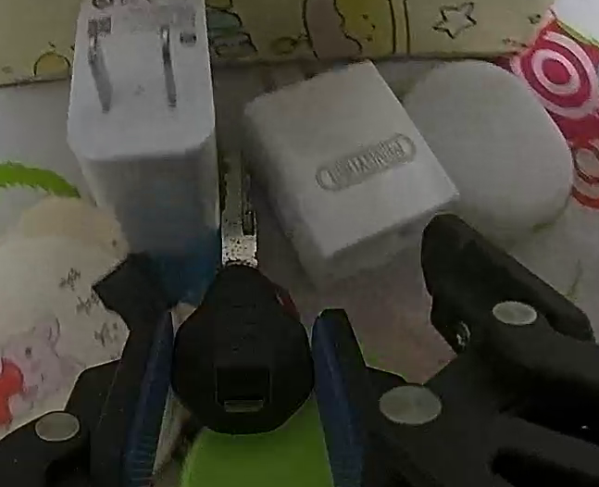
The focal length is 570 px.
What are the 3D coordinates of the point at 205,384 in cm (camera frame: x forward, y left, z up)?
(12.0, 2.0, -3.1)

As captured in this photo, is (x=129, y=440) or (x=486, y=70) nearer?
(x=129, y=440)

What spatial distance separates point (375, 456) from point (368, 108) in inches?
3.67

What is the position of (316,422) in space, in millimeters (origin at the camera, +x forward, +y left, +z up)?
(125, -4, -41)

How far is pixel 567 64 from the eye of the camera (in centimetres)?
18.7

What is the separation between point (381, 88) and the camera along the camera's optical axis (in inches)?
5.67

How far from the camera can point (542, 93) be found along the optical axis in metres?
0.180

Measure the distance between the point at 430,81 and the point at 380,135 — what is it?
0.105 feet

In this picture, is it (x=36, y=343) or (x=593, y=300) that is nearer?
(x=36, y=343)

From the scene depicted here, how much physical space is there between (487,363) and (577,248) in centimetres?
9.9

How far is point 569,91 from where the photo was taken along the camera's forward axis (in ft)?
0.597

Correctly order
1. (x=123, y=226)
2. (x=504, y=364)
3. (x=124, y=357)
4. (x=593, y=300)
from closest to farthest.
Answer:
(x=504, y=364) → (x=124, y=357) → (x=123, y=226) → (x=593, y=300)

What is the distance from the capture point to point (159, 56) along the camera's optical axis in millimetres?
105

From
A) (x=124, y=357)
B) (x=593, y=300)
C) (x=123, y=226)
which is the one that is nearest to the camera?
(x=124, y=357)

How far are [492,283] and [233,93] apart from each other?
0.335 ft

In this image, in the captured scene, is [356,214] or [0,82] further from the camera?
[0,82]

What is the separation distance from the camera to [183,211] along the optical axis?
0.117 meters

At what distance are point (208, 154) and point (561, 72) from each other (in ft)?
0.480

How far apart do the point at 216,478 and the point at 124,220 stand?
61 mm

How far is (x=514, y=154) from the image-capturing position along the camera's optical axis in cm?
14.9

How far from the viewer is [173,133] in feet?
0.324

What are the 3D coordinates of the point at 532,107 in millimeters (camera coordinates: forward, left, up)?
(156, -70, 38)

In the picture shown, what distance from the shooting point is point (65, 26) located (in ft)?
0.451
